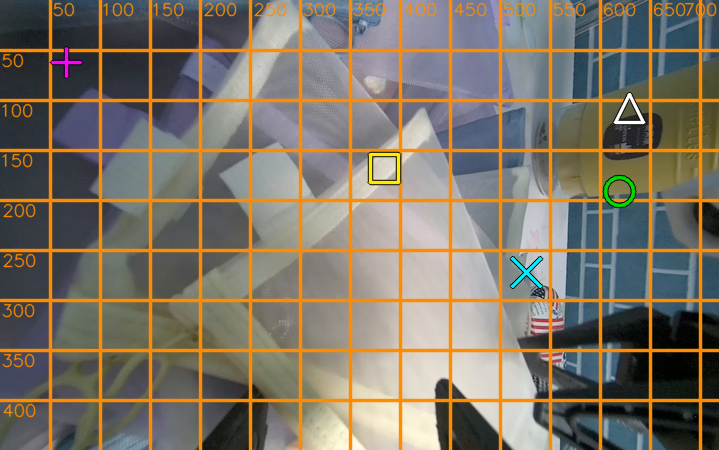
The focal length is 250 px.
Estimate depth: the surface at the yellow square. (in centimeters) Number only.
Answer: 12.1
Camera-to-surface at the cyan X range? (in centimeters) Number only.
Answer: 33.1
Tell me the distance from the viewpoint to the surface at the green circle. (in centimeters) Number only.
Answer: 28.7
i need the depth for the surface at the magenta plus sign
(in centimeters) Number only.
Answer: 8.2
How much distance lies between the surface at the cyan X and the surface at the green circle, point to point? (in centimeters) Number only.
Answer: 12.8
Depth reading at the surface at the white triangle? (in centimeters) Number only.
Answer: 26.2
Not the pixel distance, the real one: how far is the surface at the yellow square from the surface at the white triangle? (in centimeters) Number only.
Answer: 32.1
